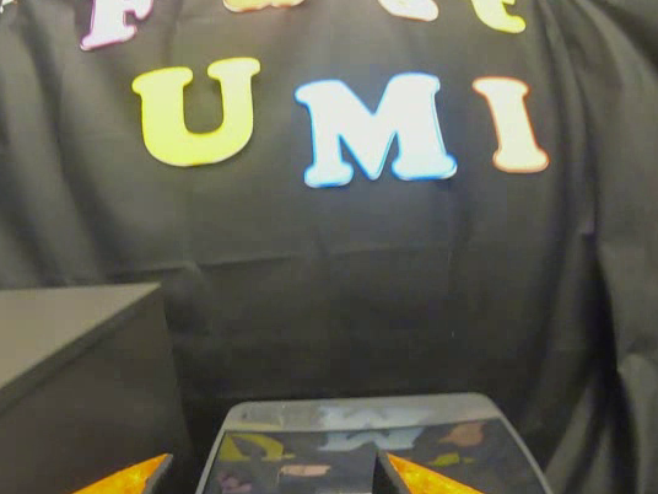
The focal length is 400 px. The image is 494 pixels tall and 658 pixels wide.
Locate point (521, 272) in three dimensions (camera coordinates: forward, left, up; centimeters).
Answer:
(94.4, -49.2, -5.6)

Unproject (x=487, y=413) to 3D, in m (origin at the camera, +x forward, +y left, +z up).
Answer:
(0.450, -0.214, -0.235)

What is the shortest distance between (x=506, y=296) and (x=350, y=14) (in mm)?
934

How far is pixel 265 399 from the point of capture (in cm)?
93.6

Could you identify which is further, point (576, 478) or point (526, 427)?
point (526, 427)

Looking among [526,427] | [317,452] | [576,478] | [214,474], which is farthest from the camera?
[526,427]

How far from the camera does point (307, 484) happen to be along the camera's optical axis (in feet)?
1.153

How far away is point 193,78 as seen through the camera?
3.022 feet

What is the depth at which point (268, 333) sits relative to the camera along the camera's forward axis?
943 mm

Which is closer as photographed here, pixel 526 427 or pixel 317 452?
pixel 317 452

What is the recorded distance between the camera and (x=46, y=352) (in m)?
0.218

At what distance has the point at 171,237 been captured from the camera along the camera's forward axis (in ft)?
3.042

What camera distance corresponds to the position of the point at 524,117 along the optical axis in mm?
918

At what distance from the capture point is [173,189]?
93.1 cm

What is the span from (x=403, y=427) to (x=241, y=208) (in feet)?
2.271

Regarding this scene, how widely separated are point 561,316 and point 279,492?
0.942 m

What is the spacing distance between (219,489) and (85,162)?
0.896m
